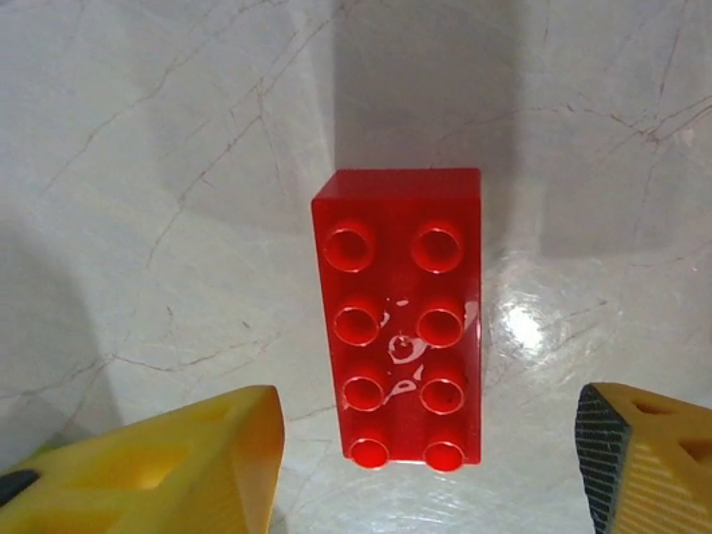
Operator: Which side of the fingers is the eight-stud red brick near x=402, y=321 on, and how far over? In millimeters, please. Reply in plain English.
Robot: Lining my fingers up with the eight-stud red brick near x=402, y=321 takes a sideways move of 5 mm left.
